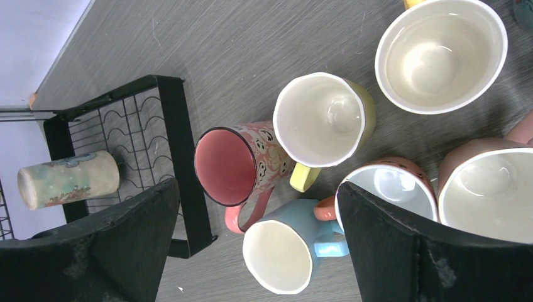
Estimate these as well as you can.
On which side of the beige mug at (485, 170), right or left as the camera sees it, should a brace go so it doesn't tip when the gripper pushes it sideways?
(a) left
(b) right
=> (b) right
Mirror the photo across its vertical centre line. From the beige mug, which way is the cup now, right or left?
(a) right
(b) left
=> (a) right
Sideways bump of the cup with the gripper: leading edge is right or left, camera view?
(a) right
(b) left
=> (a) right
